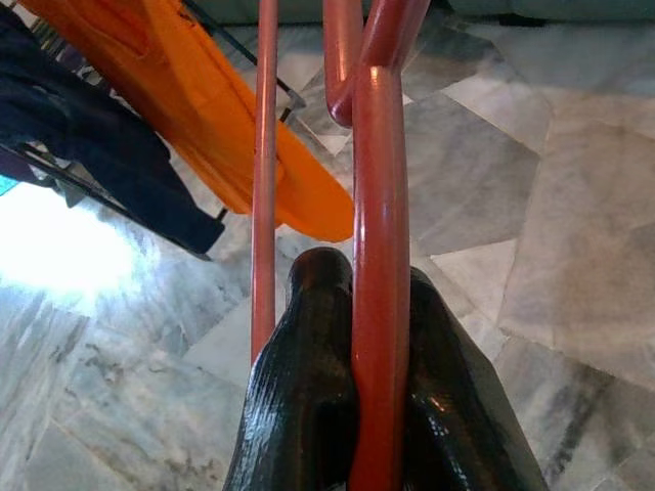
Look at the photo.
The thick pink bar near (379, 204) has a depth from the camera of 6.3 centimeters.
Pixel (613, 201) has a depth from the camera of 76.5 centimeters.
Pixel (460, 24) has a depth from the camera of 110.3 centimeters.
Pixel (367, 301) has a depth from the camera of 6.1 centimeters.
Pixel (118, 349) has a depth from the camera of 120.6 centimeters.
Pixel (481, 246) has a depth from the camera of 82.4 centimeters.
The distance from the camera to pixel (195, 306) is 112.1 centimeters.
